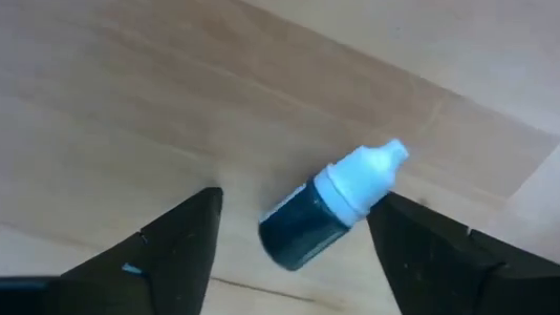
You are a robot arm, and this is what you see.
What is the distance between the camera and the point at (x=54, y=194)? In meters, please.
0.103 meters
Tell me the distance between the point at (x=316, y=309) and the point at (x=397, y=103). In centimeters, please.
9.3 centimeters
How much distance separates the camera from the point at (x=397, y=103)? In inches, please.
3.9 inches
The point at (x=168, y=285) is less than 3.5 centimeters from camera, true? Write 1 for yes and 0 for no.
0
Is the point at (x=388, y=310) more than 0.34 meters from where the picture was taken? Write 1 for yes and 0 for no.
0
